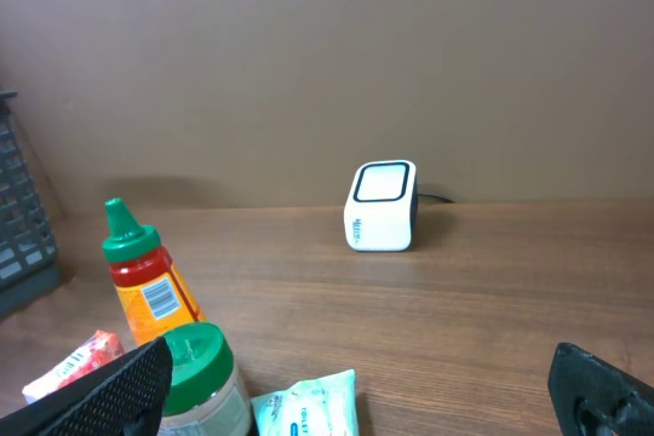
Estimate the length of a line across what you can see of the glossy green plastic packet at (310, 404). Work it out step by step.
Actual size ~ 7.2 cm
Endpoints: (255, 408), (354, 402)
Size in pixels = sqrt((354 - 255)**2 + (408 - 402)**2) = 99 px
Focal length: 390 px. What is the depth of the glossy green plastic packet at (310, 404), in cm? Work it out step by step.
Distance = focal length * actual size / size in pixels = 390 * 7.2 / 99 = 28.4 cm
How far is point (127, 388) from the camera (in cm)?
7.7
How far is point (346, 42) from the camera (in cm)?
57.1
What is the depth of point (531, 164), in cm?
57.1
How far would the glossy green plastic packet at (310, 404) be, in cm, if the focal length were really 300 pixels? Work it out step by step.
Distance = focal length * actual size / size in pixels = 300 * 7.2 / 99 = 21.8 cm
